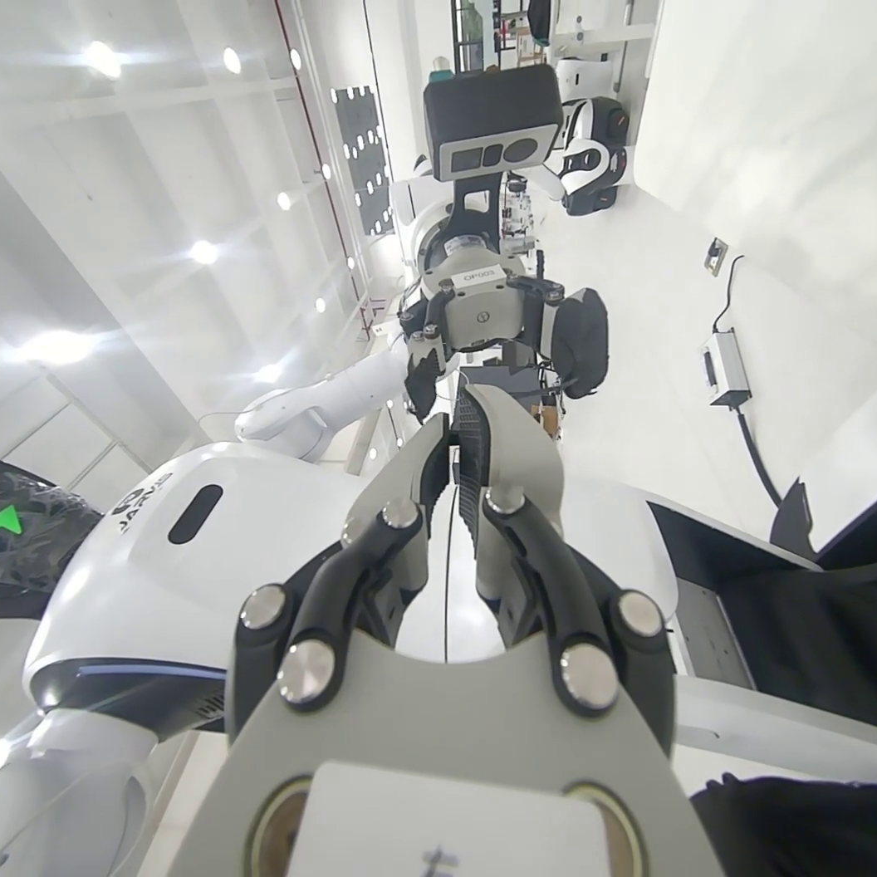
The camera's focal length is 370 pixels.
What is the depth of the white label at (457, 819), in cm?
4.7
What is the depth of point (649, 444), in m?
2.156
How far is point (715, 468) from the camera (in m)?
1.506
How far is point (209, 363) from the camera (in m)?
4.922
